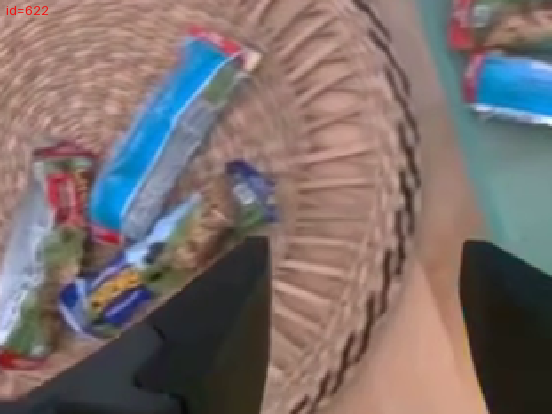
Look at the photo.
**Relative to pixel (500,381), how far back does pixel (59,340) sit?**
~10.4 inches.

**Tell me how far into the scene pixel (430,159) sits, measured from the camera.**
~13.2 inches.

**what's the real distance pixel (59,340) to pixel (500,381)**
~12.0 inches.

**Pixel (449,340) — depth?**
~13.0 inches.

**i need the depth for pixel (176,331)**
~2.7 inches.

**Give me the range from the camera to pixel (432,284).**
~13.1 inches.

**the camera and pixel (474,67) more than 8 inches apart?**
Yes.

